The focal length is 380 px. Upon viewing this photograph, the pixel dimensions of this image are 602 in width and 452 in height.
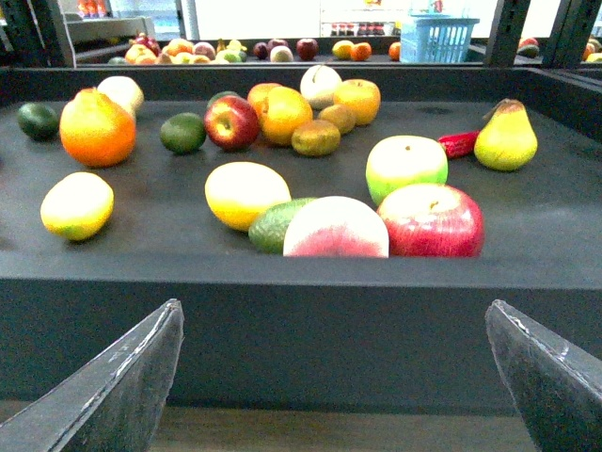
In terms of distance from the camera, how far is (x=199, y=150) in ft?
1.892

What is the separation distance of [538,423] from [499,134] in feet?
1.628

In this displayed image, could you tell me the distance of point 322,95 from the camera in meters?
0.744

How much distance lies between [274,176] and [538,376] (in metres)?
0.312

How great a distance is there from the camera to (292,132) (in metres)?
0.571

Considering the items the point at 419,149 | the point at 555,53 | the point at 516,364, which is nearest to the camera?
the point at 516,364

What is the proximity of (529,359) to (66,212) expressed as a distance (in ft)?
1.219

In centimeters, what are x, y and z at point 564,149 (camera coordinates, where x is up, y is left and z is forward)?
(12.7, -41.1, 57.6)

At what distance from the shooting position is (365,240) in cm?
25.5

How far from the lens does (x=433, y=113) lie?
2.467 ft

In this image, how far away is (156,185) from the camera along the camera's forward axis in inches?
18.92

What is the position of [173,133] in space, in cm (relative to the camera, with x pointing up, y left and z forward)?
(14.4, 18.7, 55.0)

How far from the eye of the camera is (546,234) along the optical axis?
14.51 inches

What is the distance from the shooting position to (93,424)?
6.4cm

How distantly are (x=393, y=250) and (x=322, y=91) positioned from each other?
550 mm

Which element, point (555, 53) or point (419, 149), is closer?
point (419, 149)

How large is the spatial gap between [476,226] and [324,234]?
11.4cm

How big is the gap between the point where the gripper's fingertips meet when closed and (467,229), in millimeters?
202

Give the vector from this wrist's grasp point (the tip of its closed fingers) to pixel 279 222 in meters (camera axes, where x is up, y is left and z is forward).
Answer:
(0.029, 0.025, 0.209)

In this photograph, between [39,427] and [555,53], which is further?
[555,53]

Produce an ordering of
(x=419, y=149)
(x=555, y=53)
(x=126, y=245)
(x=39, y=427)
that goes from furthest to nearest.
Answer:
(x=555, y=53), (x=419, y=149), (x=126, y=245), (x=39, y=427)

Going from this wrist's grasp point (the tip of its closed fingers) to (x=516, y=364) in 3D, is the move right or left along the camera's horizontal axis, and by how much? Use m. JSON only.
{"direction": "right", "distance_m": 0.043}

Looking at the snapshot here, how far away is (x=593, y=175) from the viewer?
1.619 ft

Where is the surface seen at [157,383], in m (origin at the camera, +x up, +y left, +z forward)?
(-0.035, 0.033, 0.086)

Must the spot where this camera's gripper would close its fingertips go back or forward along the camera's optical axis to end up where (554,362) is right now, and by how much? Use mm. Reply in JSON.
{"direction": "back", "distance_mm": 24}

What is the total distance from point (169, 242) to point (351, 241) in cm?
19.2

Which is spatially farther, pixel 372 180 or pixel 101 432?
pixel 372 180
